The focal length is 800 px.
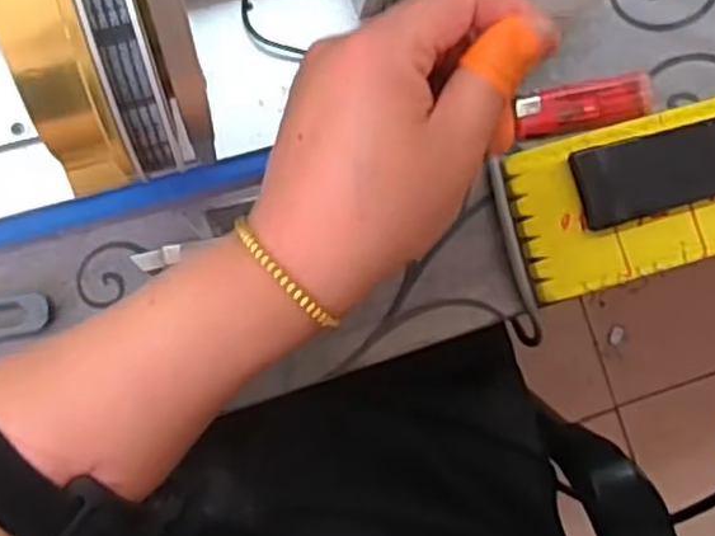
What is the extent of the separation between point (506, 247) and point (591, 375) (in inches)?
29.15

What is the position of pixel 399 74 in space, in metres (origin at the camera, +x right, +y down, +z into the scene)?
(0.014, -0.063, 0.257)

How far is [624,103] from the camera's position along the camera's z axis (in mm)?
436

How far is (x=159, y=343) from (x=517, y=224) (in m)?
0.223

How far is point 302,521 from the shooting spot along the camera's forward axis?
0.329 meters

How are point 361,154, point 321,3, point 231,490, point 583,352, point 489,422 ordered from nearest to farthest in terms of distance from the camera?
point 361,154 < point 231,490 < point 321,3 < point 489,422 < point 583,352

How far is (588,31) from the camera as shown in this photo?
1.440 feet

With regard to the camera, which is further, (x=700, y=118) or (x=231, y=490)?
(x=700, y=118)

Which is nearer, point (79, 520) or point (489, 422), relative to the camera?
point (79, 520)

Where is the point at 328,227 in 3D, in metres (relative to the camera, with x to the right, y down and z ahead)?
(-0.010, -0.013, 0.260)

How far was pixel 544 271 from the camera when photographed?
0.420m

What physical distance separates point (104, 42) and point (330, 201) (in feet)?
0.281

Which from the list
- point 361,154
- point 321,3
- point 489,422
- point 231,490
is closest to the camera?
point 361,154

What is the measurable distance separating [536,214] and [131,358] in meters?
0.238

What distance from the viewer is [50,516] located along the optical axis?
26.2 cm

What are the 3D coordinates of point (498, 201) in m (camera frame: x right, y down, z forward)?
(0.074, -0.035, 0.423)

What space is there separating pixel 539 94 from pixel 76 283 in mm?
258

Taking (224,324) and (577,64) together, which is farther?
(577,64)

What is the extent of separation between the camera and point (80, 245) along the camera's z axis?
0.400 metres

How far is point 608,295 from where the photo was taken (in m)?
1.098

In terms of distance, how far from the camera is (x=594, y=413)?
111.4cm

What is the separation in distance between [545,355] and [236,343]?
90.0 cm

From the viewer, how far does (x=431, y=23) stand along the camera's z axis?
262 mm
